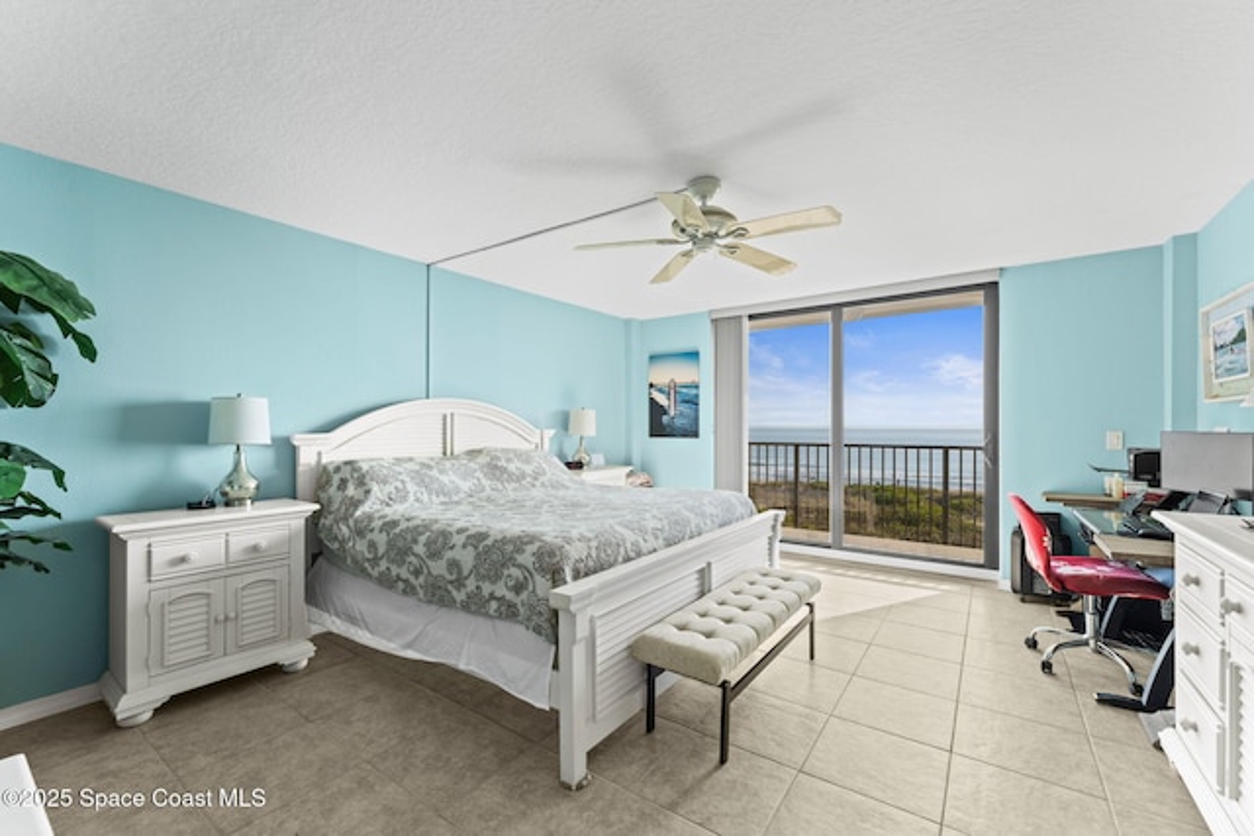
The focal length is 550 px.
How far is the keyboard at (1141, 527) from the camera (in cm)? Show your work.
Opposite edges: (1116, 530), (1173, 537)
Actual size ≈ 28.0 cm
Apparent size = √((1173 − 1116)² + (537 − 530)²) = 57 px
Distance from the camera = focal length × actual size ÷ apparent size = 550 × 28.0 ÷ 57 = 270.2 cm
